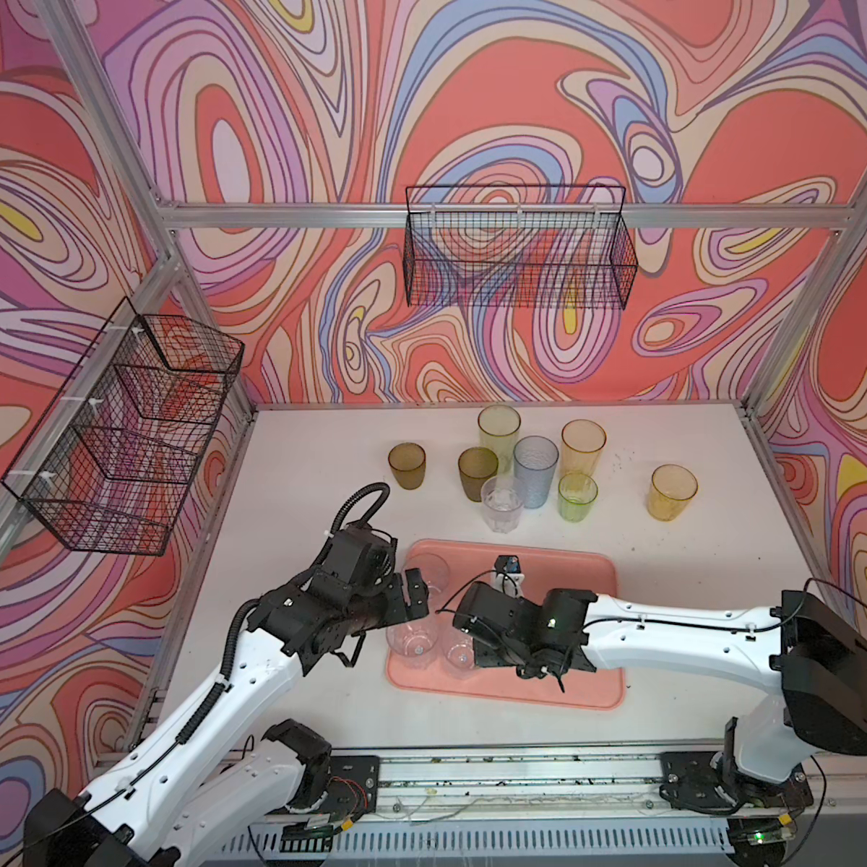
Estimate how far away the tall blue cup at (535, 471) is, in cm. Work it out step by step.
Edge pixels: (535, 433), (535, 509)
Real size ~ 15.0 cm
Size in the image = 509 - 433 = 76 px
Focal length ~ 530 px
Distance = focal length * real size / size in the image = 530 * 15.0 / 76 = 104.6 cm
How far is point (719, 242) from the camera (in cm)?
98.3
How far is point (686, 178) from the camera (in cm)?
89.5
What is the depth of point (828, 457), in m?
1.010
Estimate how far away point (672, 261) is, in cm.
101.3
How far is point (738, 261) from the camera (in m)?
1.007
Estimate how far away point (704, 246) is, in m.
0.988
